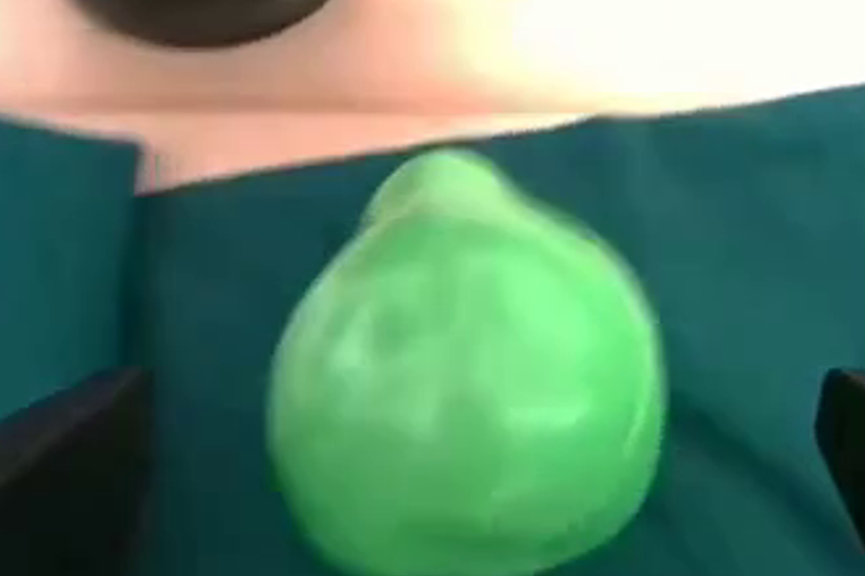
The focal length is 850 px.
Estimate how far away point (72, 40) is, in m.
0.165
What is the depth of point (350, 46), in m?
0.163
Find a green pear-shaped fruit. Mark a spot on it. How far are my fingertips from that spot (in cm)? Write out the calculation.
Where the fingertips would meet: at (482, 403), depth ≈ 10.9 cm
Green pear-shaped fruit: at (469, 364), depth ≈ 9.8 cm
Ahead = object depth − fingertip depth = 9.8 − 10.9 = -1.1 cm
Right of the fingertips ≈ -0.3 cm
Down from the fingertips ≈ -0.6 cm
Straight-line distance = √(ahead² + right² + down²) = √((-1.1)² + (-0.3)² + (-0.6)²) = 1.3 cm
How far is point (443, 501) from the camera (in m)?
0.098
